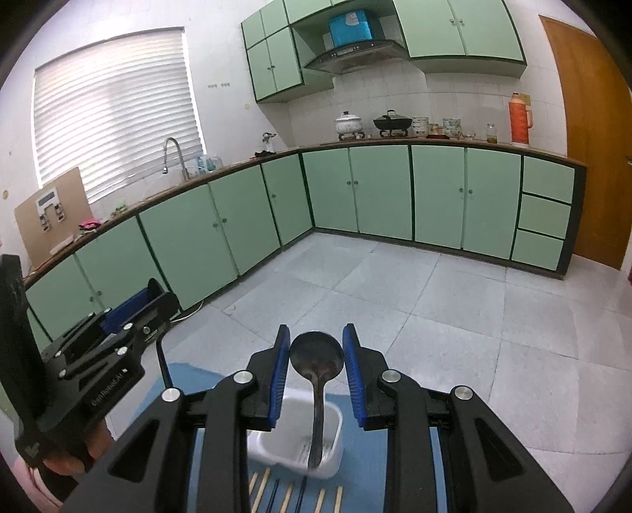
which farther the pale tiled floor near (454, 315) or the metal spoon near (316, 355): the pale tiled floor
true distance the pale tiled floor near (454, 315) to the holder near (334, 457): 3.6 feet
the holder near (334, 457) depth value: 0.6 feet
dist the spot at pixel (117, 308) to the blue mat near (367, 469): 1.1 feet
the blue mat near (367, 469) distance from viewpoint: 0.8 feet
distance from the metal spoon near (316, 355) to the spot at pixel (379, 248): 5.7 feet
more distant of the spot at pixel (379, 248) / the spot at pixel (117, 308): the spot at pixel (379, 248)
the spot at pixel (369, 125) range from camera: 6.2 feet
